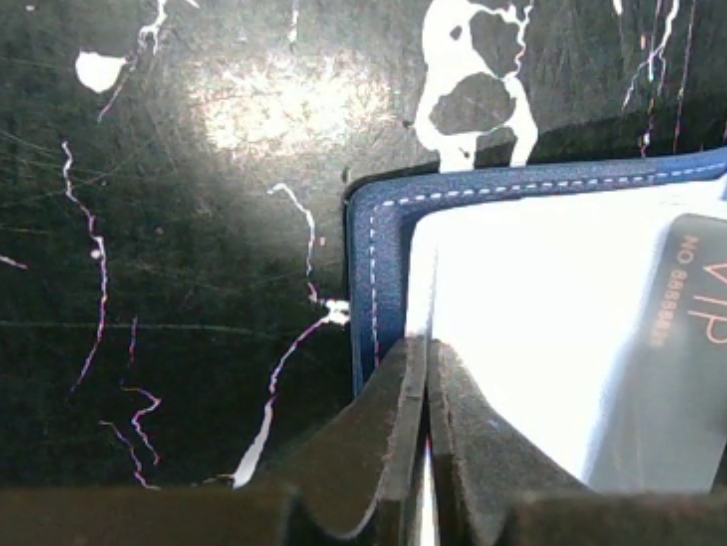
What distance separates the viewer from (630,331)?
0.544ft

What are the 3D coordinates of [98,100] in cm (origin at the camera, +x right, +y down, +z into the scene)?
(-3.6, -2.4, 11.0)

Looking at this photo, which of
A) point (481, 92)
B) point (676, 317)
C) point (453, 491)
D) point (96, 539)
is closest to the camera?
point (96, 539)

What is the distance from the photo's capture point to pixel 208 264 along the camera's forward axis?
5.01 inches

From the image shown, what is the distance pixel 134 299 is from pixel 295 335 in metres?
0.029

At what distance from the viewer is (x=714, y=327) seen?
15.5 centimetres

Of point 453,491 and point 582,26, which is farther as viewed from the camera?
point 582,26

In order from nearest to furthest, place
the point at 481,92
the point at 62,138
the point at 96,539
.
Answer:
the point at 96,539
the point at 62,138
the point at 481,92

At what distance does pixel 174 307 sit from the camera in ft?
0.419

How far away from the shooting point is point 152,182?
0.118 meters

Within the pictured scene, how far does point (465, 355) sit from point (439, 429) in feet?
0.185

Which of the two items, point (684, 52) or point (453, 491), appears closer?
point (453, 491)

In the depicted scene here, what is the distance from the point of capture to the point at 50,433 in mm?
127

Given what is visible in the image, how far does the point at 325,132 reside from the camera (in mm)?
127

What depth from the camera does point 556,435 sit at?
0.563ft

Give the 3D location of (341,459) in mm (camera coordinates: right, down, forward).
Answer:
(-2, 21, 87)

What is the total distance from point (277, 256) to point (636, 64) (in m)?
0.080

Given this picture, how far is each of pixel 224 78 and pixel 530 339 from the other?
80 mm

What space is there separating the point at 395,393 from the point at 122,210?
0.048m

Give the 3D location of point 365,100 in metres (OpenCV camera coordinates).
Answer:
(0.001, -0.028, 0.127)

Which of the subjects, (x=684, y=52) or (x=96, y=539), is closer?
(x=96, y=539)

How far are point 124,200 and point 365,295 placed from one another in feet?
0.146

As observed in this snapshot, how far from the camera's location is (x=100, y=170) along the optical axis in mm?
114
